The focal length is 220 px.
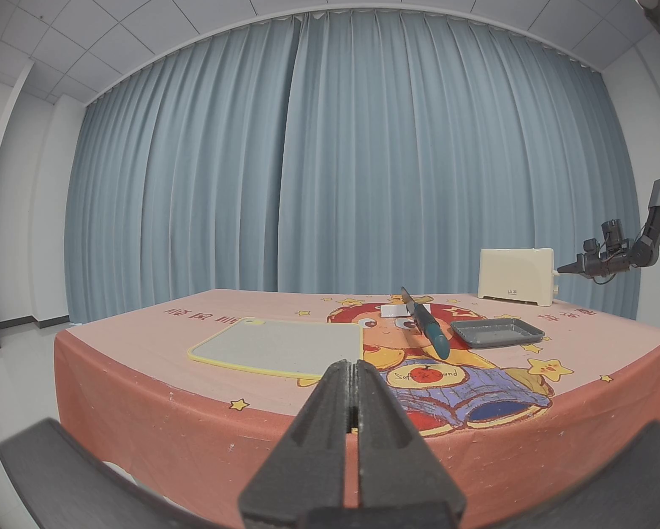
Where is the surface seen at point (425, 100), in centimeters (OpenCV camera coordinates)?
(59.4, -103.1, 109.1)

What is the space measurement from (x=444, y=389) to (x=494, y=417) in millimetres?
63

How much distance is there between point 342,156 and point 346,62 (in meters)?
0.722

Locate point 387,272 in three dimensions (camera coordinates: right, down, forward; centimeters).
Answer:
(31.4, 4.7, 117.4)

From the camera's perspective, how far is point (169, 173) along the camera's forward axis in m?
1.340

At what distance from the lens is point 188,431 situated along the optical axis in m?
0.172

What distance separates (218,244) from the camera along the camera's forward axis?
1.302 metres

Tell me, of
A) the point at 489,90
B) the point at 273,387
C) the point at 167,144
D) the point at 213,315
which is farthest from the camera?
the point at 167,144

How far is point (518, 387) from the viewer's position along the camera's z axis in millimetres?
174

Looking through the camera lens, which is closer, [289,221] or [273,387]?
[273,387]

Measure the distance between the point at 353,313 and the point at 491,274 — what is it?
44.0cm

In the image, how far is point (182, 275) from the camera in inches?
53.69

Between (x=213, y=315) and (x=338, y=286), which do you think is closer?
(x=213, y=315)

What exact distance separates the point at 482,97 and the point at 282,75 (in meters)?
1.358

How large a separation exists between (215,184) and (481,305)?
4.974 ft

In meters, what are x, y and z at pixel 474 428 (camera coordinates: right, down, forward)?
(0.120, 0.143, 0.139)

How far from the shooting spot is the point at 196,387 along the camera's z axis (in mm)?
208

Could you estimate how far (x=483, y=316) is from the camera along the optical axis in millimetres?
425

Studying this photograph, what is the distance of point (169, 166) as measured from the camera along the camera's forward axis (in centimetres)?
133.6

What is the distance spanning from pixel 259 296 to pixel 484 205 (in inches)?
50.41

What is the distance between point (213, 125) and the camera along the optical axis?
1280 mm

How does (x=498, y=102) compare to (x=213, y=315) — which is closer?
(x=213, y=315)

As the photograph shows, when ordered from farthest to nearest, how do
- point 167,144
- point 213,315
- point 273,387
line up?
point 167,144 > point 213,315 > point 273,387
